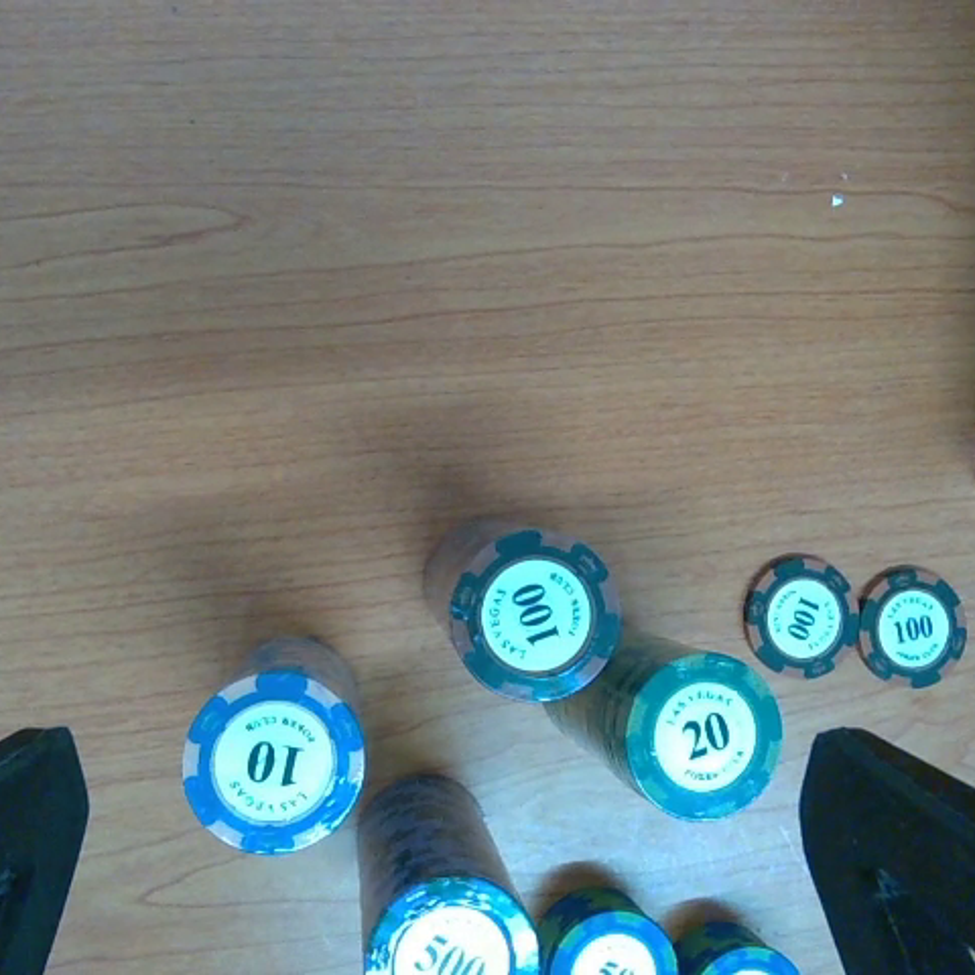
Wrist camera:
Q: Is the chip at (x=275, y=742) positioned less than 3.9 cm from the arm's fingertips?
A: no
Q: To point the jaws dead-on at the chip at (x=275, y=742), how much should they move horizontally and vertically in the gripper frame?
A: left 3.7 cm, down 5.2 cm
